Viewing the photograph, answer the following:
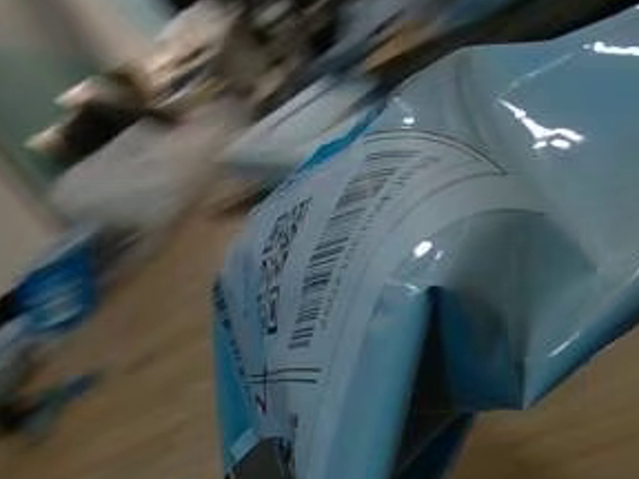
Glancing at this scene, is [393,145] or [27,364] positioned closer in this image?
[393,145]

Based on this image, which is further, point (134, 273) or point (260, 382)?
point (134, 273)

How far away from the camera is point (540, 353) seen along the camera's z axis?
0.265 feet

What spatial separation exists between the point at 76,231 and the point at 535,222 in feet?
2.88

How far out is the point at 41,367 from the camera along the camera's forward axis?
0.82m

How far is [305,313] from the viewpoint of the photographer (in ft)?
0.36

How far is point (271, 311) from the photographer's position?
0.13 metres

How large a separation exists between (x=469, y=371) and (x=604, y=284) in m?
0.01

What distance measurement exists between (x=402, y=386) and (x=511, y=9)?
571mm

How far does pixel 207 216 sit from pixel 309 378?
0.76 meters

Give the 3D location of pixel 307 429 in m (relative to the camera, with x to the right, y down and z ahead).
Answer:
(-0.001, 0.019, 0.087)

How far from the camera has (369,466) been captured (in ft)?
0.25

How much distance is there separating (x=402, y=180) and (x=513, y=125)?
0.01 meters

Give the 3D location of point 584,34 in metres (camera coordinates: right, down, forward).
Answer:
(0.032, -0.025, 0.118)

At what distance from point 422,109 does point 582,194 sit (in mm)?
45

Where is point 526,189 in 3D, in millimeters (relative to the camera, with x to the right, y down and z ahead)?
(20, -5, 91)

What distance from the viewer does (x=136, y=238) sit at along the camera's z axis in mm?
890

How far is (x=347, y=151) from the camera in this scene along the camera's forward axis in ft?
0.45

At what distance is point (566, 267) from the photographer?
3.26 inches

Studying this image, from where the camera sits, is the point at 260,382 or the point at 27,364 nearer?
the point at 260,382

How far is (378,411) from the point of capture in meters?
0.08
